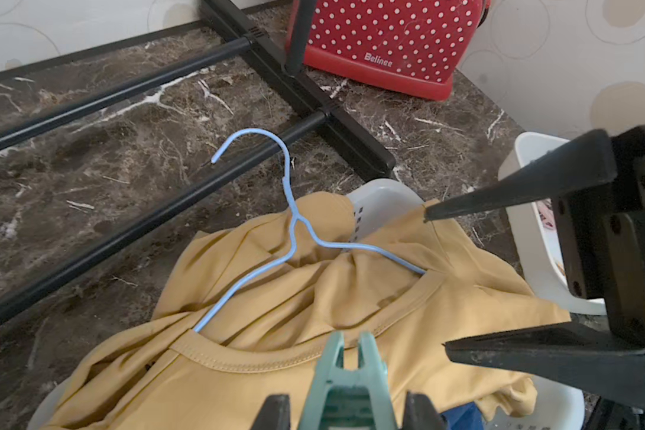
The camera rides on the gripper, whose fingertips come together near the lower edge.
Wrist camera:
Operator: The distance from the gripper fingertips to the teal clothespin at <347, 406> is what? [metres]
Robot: 0.002 metres from the fingertips.
